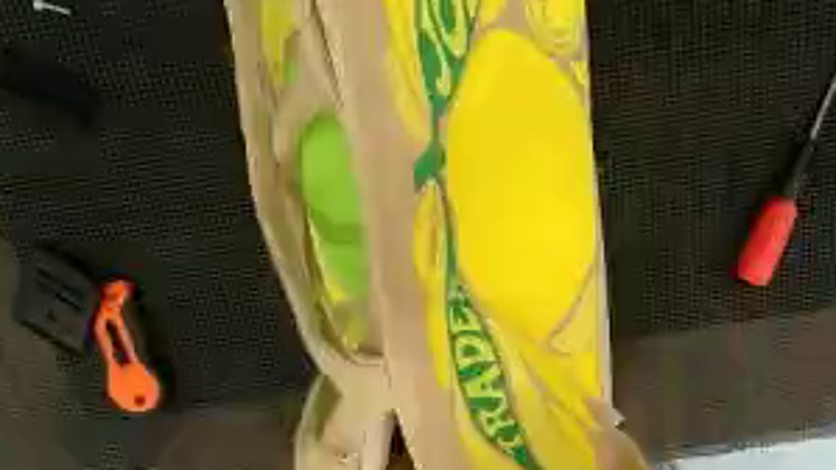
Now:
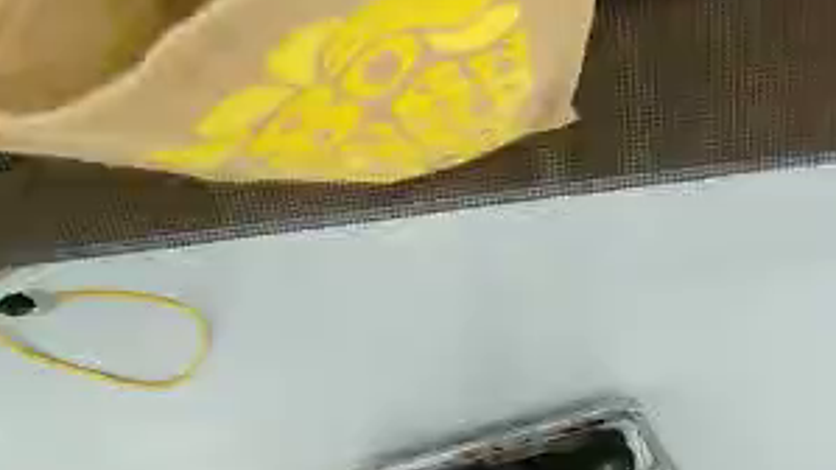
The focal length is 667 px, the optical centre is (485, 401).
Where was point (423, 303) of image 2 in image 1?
hidden
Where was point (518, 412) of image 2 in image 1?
out of view
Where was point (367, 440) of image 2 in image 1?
out of view
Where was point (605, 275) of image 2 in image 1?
hidden
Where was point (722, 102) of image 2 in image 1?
[742, 399]
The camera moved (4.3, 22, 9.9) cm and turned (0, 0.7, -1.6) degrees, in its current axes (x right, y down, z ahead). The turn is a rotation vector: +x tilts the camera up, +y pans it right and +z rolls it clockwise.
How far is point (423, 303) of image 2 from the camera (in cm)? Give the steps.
Same point in image 1: hidden, so can't triangulate
Depth ≈ 116.8 cm
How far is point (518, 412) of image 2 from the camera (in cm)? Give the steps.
Same point in image 1: out of view, so can't triangulate
Depth ≈ 125.8 cm
